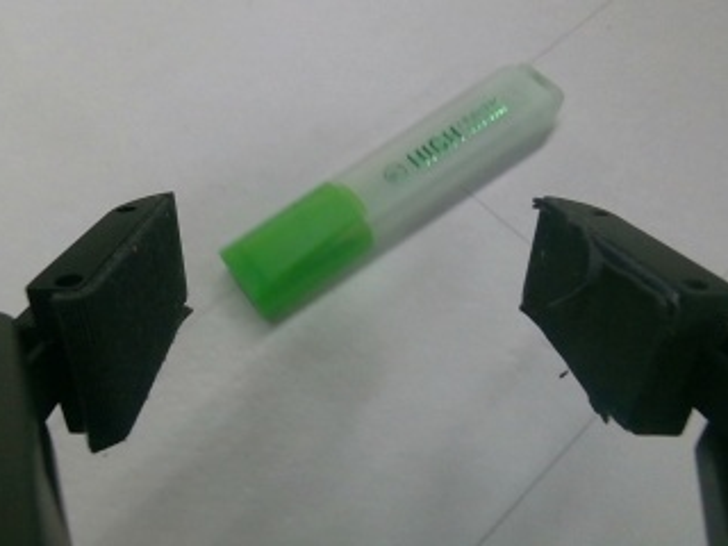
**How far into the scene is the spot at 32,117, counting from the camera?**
Depth: 175 mm.

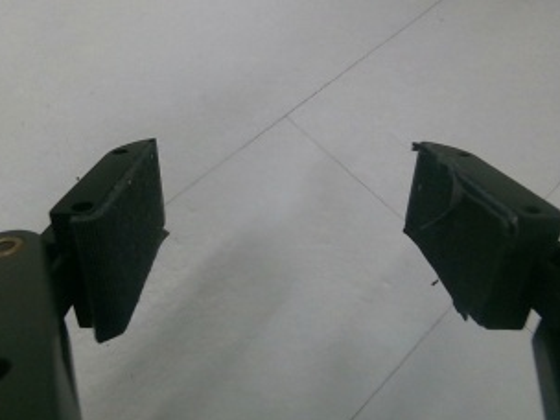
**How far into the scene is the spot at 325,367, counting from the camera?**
Depth: 125 mm.

